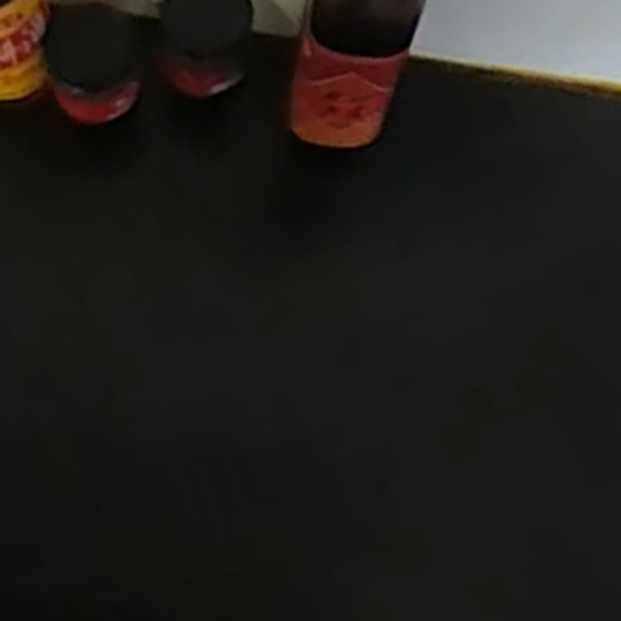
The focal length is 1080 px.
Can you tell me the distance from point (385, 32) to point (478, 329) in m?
0.384

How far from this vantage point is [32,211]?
0.891 metres

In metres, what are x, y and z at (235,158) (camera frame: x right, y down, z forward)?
(-0.059, -0.120, 0.843)

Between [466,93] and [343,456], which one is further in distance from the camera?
[343,456]

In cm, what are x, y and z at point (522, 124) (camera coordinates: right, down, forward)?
(16.0, -14.0, 82.1)

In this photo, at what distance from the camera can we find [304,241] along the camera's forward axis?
89.8cm

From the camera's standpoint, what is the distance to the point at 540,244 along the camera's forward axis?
0.879 meters

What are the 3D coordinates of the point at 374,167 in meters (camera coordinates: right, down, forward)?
(0.051, -0.113, 0.847)

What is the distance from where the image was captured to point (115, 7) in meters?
0.743

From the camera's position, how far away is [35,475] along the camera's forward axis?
3.192 feet

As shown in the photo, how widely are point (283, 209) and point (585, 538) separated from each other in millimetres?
387

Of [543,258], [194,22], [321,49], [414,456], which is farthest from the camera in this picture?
[414,456]

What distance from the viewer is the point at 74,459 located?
974 millimetres

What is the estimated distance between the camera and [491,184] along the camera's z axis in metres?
0.850

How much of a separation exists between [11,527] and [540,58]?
23.99 inches

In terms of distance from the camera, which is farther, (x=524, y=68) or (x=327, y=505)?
(x=327, y=505)

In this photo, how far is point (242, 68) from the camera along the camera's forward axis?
0.738m

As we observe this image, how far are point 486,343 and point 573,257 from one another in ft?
0.348

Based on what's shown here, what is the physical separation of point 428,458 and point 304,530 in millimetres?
131

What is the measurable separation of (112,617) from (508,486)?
38.0 cm

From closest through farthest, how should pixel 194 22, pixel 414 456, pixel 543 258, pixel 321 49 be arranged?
pixel 321 49 < pixel 194 22 < pixel 543 258 < pixel 414 456

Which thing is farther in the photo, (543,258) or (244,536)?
(244,536)

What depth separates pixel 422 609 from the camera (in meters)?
0.988
